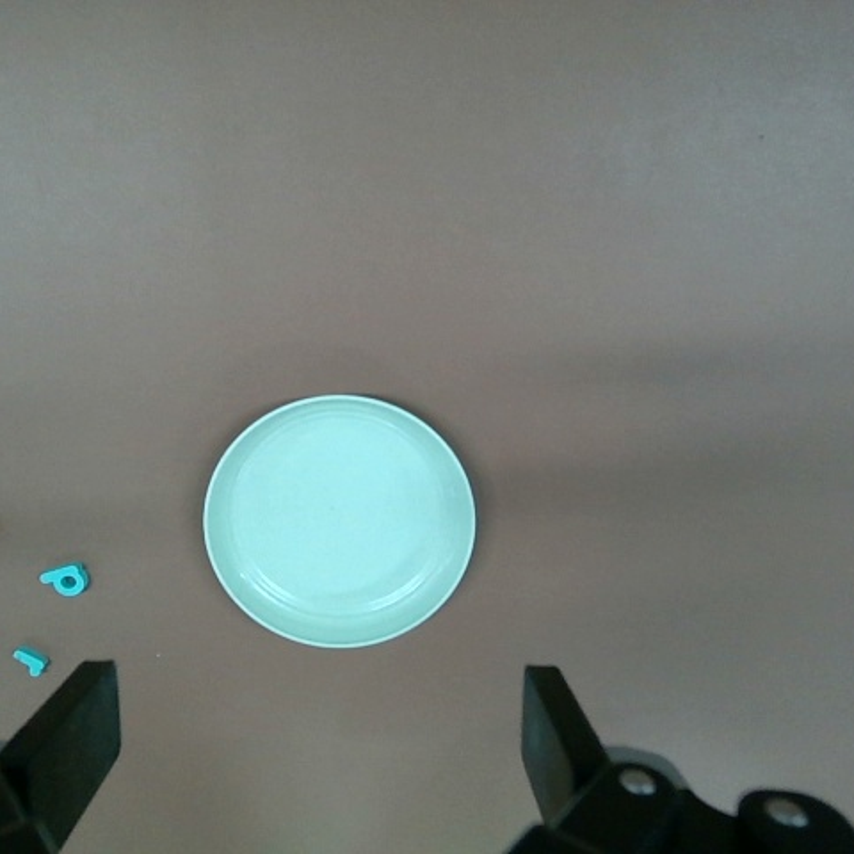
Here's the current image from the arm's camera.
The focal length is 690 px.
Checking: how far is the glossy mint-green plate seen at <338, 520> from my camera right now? 524 mm
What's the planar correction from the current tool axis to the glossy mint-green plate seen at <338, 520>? left 11 mm / down 51 mm
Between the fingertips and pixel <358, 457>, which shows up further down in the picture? the fingertips
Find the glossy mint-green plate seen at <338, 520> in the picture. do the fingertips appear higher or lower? lower
